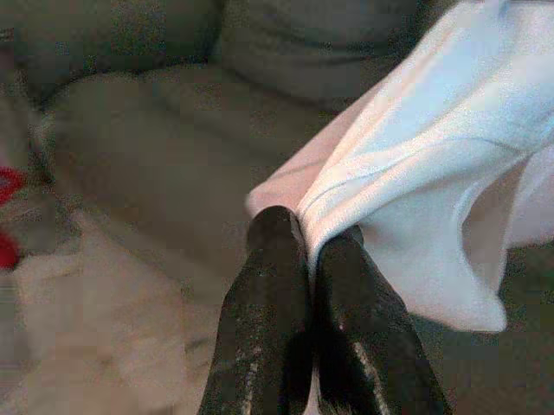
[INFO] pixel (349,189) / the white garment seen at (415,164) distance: 0.018 m
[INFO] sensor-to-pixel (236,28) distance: 0.927 m
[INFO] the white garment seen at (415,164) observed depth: 0.086 m
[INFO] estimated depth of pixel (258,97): 0.868 m
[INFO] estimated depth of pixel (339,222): 0.078 m
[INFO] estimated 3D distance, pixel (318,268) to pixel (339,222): 0.013 m
